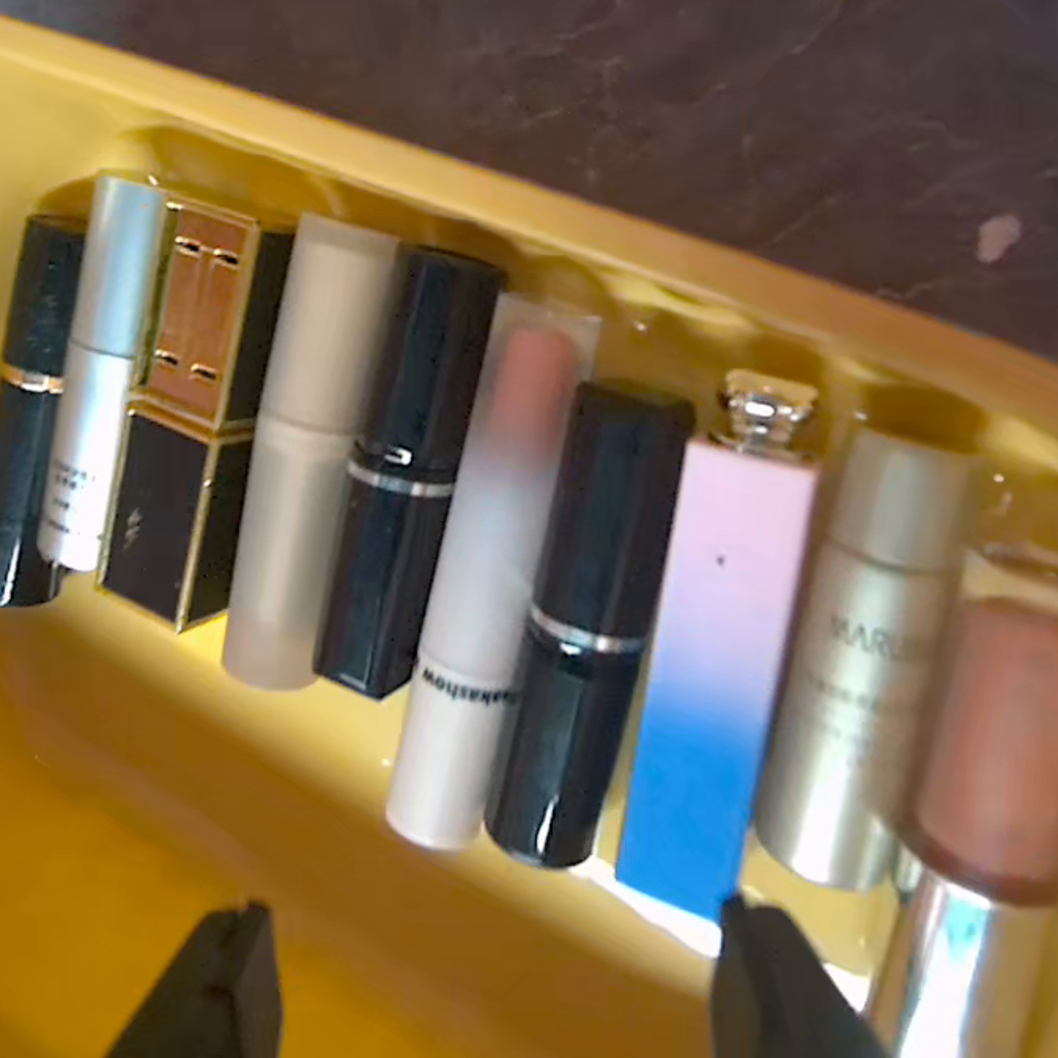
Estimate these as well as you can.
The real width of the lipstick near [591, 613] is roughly 0.8 in.
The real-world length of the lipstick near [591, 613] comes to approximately 3.0 in.
